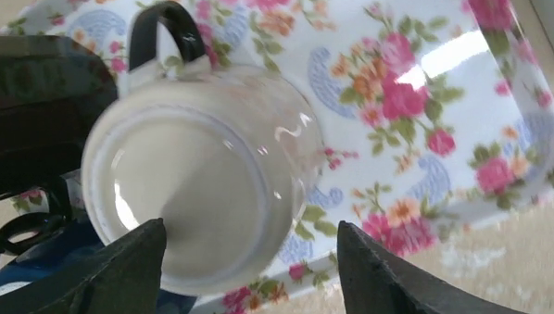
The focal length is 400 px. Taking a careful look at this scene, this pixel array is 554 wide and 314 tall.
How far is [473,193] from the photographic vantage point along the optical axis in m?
0.203

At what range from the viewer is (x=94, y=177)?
0.476 feet

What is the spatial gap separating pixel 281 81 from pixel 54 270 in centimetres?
13.4

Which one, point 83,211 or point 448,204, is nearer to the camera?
point 448,204

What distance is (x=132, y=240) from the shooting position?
0.116 m

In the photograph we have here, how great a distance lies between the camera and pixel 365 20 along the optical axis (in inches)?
7.67

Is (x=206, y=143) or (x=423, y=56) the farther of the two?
(x=423, y=56)

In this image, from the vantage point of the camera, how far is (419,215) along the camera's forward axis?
21.2cm

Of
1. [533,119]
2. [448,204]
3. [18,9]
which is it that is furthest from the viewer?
[18,9]

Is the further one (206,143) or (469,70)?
(469,70)

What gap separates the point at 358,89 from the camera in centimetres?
20.3

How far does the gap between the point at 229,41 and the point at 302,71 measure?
0.042 metres

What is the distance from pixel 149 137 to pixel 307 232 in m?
0.121

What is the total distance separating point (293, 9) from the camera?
0.201m

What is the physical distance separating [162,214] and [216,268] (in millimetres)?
27

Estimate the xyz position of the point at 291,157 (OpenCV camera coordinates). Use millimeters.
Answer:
(5, 0, 144)

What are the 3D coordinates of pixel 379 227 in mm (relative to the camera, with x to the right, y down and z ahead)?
(56, 39, 219)

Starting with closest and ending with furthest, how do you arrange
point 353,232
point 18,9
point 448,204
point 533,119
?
1. point 353,232
2. point 533,119
3. point 448,204
4. point 18,9

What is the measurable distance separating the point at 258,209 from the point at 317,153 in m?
0.075

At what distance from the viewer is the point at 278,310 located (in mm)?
249

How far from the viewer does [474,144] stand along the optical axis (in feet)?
0.648

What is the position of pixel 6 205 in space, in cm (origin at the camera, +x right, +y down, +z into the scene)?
(-19.1, 3.4, 27.5)

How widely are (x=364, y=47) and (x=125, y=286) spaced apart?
0.154m
